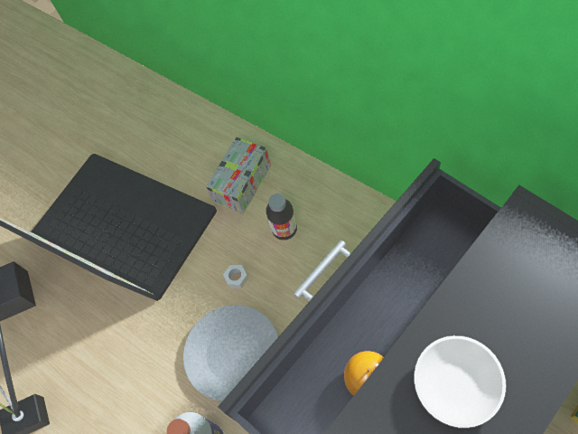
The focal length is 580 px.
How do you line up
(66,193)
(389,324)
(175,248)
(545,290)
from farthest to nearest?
(66,193) > (175,248) > (389,324) > (545,290)

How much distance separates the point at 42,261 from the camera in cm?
116.2

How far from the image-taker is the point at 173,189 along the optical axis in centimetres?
119.0

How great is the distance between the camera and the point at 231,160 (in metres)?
1.138

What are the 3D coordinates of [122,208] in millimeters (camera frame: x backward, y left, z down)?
(-1183, 334, -17)

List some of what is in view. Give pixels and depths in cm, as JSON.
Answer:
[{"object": "bottle", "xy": [281, 217], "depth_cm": 104.8}, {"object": "nut", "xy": [233, 270], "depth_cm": 109.3}, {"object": "plate", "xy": [226, 348], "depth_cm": 103.7}, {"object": "box", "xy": [239, 174], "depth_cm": 112.1}]

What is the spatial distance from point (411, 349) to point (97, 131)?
897 mm

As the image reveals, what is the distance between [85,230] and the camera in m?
1.170

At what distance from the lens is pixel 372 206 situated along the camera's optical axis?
44.69 inches

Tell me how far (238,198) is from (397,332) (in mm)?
441

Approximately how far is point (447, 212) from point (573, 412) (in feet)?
1.302

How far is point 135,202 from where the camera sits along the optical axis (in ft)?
3.892

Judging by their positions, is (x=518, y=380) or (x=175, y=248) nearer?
(x=518, y=380)

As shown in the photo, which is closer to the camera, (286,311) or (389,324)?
(389,324)

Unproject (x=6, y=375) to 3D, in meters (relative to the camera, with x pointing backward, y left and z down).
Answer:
(-0.926, 0.438, 0.246)

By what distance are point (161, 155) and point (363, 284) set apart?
1.976 feet

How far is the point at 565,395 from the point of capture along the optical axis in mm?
646

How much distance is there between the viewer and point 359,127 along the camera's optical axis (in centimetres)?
122.0
